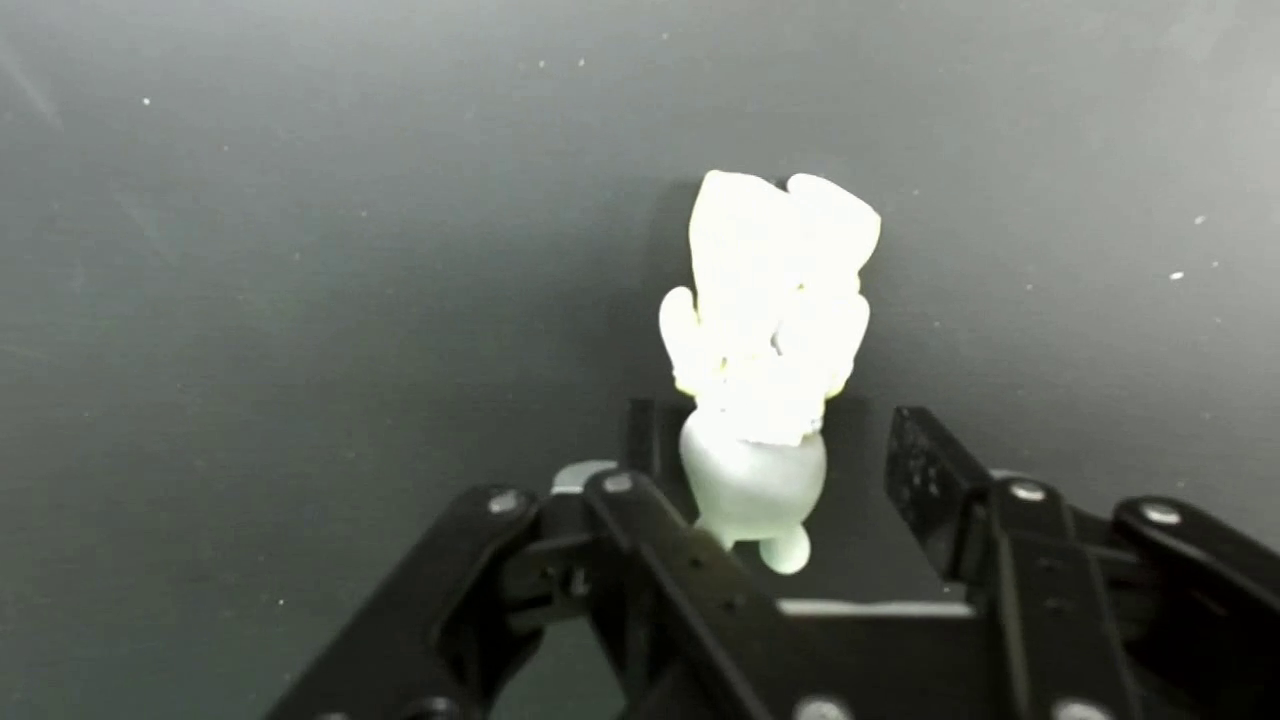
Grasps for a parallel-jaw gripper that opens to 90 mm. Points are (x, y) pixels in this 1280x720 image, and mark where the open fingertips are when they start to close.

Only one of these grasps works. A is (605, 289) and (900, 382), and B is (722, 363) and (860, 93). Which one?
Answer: A

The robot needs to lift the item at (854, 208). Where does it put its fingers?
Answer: [[621, 375], [893, 394]]

